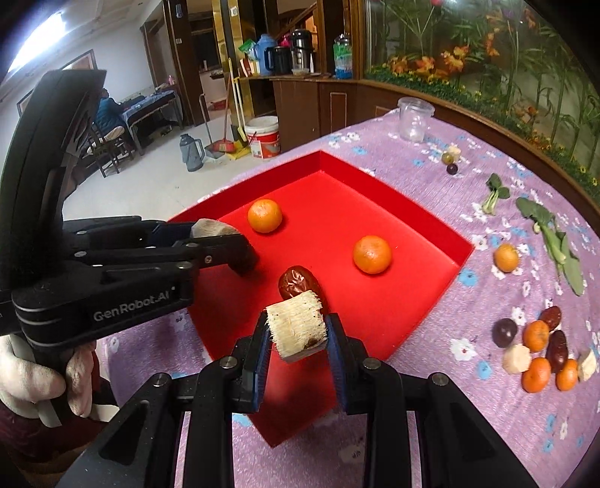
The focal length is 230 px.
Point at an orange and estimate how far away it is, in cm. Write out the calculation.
Position in the image: (371, 253)
Edge pixels: (358, 241), (386, 268)
Apparent span = √((386 − 358)² + (268 − 241)²) = 39 px
Physical span ≈ 3.4 cm
Depth = focal length × physical span ÷ apparent span = 230 × 3.4 ÷ 39 = 20.1 cm
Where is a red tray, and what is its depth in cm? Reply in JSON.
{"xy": [332, 204], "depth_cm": 26.7}
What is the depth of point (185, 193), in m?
1.682
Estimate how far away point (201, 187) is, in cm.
170.7
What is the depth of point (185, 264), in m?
0.093
